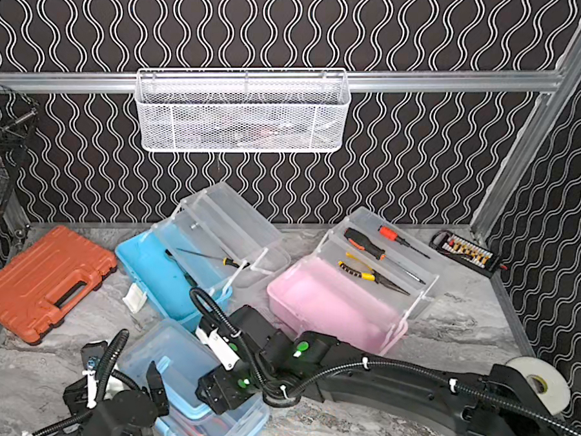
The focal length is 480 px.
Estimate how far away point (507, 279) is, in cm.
114.6
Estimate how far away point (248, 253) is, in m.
1.017
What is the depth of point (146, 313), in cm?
105.2
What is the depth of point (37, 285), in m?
1.042
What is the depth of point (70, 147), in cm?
110.0
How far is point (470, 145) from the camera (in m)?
1.083
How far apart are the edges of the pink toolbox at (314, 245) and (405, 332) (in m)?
0.261
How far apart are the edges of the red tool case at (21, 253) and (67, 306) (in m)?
0.163
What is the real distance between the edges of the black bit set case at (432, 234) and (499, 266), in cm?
16.5
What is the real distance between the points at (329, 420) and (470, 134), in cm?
69.8
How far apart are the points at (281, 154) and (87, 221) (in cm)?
52.9
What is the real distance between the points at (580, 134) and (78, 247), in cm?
105.7
